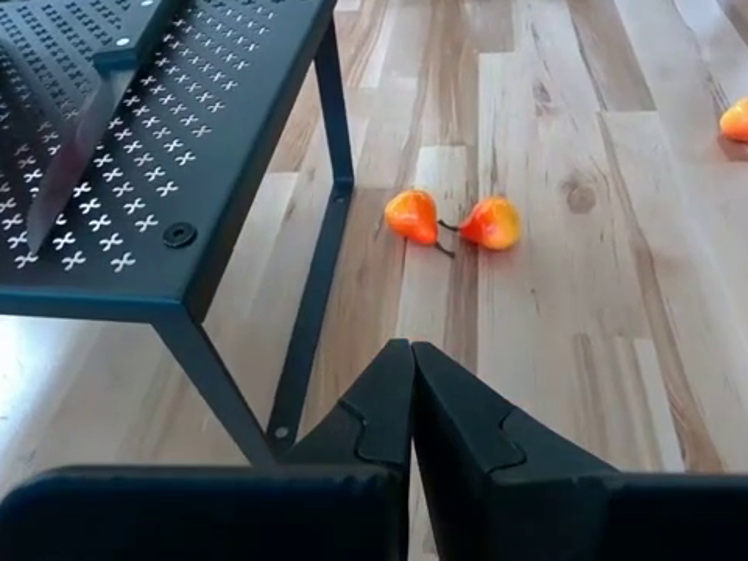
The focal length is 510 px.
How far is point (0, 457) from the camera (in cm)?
25.2
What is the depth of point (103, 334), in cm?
29.8
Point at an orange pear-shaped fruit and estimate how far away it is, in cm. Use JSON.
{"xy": [490, 228], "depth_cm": 29.3}
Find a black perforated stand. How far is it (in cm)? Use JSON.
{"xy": [130, 265], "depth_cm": 13.6}
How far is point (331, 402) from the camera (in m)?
0.254
